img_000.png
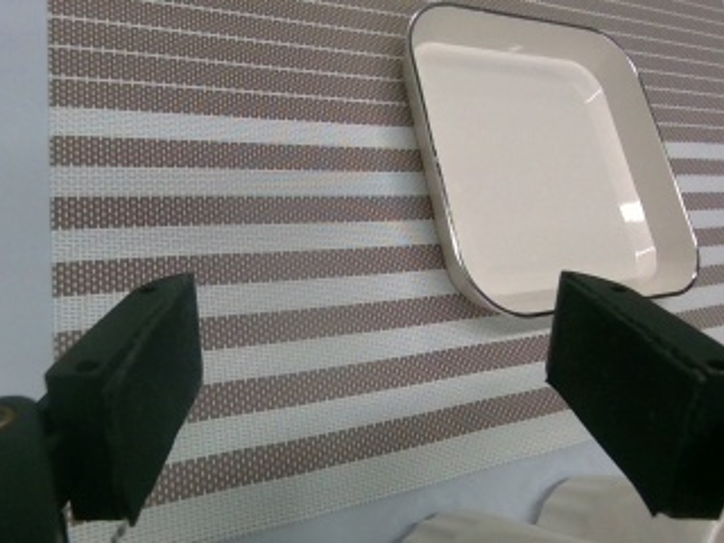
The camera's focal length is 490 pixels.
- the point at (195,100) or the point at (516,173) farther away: the point at (516,173)
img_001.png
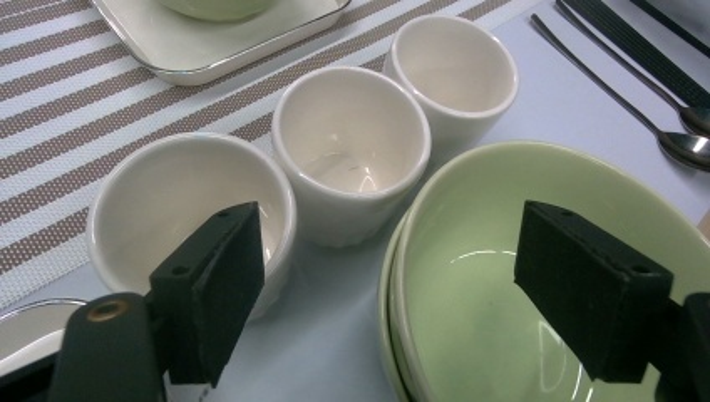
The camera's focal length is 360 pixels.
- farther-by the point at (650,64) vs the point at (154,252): 6.3 inches
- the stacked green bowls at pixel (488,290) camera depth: 6.6 inches
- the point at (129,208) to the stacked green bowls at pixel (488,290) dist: 5.9 inches
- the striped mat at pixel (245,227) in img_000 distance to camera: 7.1 inches
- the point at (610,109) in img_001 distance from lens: 10.8 inches
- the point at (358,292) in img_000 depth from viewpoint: 7.6 inches
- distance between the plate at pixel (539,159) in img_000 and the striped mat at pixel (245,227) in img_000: 6.3 inches
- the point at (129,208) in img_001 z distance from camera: 4.8 inches
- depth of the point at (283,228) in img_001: 4.8 inches
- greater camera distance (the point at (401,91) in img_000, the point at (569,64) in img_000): the point at (569,64) in img_000
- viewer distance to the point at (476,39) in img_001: 7.2 inches
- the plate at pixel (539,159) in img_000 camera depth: 10.1 inches
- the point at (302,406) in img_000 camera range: 6.8 inches
